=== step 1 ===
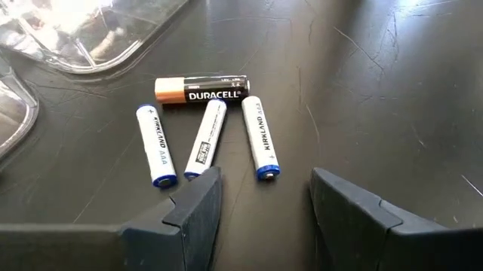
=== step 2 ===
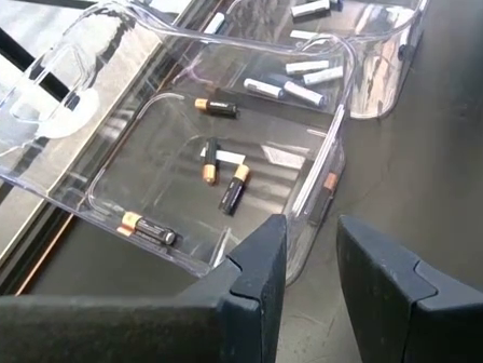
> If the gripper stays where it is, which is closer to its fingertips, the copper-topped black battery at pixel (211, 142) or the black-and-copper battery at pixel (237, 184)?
the black-and-copper battery
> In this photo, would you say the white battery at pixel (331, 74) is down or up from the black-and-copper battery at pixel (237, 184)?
up
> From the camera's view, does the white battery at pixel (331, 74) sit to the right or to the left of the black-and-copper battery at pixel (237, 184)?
right
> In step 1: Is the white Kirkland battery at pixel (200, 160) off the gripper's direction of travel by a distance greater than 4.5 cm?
nope
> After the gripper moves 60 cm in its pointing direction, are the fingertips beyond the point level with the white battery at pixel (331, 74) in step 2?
yep
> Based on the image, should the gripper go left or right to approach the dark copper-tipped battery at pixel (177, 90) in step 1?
left
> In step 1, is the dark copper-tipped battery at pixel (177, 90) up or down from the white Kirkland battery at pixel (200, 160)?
up
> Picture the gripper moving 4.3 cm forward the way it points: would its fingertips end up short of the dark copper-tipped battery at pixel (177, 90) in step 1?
nope
